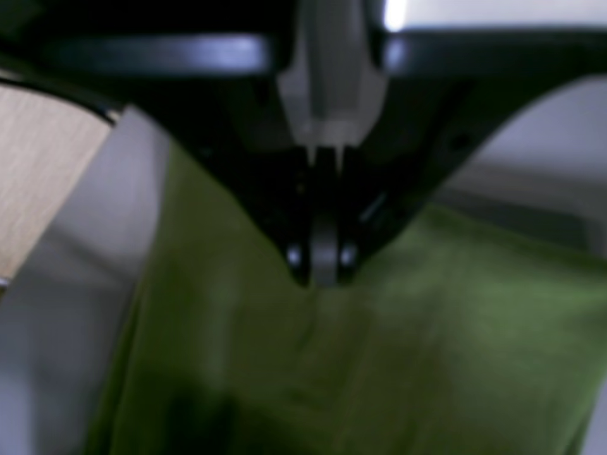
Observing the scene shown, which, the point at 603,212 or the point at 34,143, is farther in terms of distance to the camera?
the point at 34,143

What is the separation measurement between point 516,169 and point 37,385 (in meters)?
0.206

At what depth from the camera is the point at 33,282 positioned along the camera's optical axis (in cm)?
14.6

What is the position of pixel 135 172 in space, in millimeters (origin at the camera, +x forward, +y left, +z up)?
(137, 66, 22)

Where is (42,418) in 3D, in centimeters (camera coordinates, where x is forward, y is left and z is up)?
(14.7, 10.6, -7.8)

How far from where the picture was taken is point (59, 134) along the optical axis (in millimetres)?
886

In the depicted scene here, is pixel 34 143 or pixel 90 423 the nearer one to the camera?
pixel 90 423

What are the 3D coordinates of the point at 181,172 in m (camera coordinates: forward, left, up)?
(0.133, 0.048, 0.022)

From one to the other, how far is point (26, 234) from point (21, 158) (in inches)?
7.54

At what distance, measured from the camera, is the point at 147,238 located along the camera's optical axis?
136 millimetres

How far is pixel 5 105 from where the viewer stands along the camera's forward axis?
35.83 inches

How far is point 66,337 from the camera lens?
5.64 inches

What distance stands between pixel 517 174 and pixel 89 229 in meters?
0.165

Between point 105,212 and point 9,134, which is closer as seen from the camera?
point 105,212

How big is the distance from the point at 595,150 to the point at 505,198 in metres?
0.033

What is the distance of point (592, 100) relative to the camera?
0.362 ft

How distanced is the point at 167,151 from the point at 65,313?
0.076 meters

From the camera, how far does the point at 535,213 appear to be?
0.375 ft

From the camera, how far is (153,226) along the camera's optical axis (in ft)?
0.444

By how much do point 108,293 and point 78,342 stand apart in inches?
0.91

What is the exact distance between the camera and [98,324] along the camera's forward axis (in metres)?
0.141
